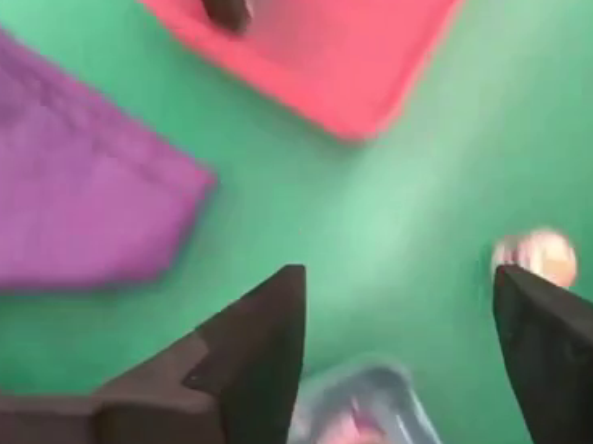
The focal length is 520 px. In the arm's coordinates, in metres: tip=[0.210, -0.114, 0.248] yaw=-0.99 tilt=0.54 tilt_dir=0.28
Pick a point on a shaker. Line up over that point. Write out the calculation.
Shaker: pixel (353, 438)
Spot straight below the gripper: (306, 282)
Offset right in the image: about 0.019 m
Offset up in the image: about -0.081 m
Image right, in the arm's axes = (cos(yaw), sin(yaw)) = (cos(-0.99), sin(-0.99)) = (0.549, -0.836)
Image up, in the arm's axes = (-sin(yaw), cos(yaw)) = (0.836, 0.549)
Move = offset right * image right + offset up * image up = 0.019 * (0.549, -0.836) + (-0.081) * (0.836, 0.549) = (-0.057, -0.060) m
New position = tip + move = (0.210, -0.114) + (-0.057, -0.060) = (0.153, -0.174) m
Distance to move = sqrt((-0.057)^2 + (-0.060)^2) = 0.083 m
Lined up before moving (within 0.02 m)? 0.083 >= 0.02, so no
